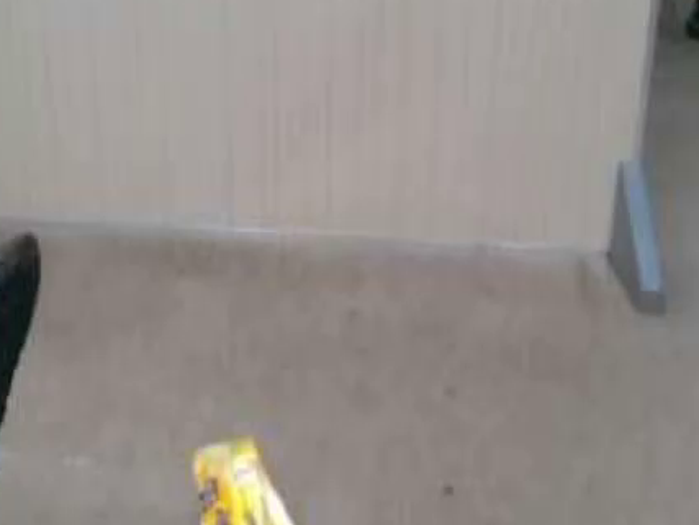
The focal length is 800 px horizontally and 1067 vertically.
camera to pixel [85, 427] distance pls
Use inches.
31.9 inches.

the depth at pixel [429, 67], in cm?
109.8 centimetres.

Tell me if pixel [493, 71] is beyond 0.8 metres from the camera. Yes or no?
Yes.

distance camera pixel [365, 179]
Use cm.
116.0 centimetres.

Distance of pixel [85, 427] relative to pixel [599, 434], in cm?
52.5 centimetres.

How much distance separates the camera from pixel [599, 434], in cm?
83.0 centimetres.

